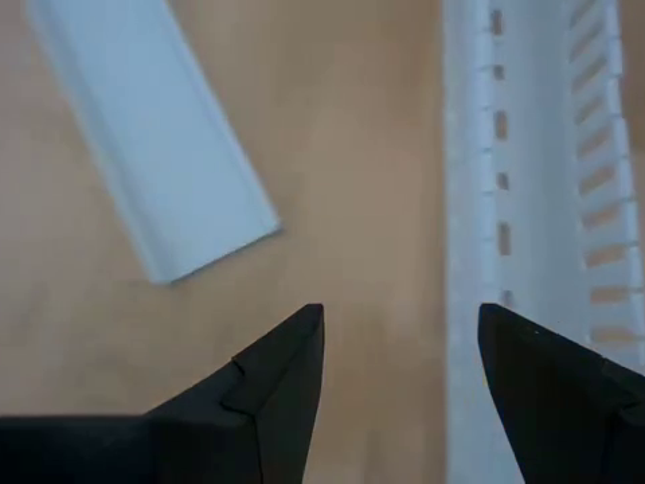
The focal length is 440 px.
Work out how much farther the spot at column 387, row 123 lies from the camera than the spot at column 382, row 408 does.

The spot at column 387, row 123 sits 1.0 inches further back.

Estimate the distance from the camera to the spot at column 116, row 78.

Roughly 7.3 inches from the viewpoint.

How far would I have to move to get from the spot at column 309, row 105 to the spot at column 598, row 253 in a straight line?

Roughly 5.2 inches in a straight line.

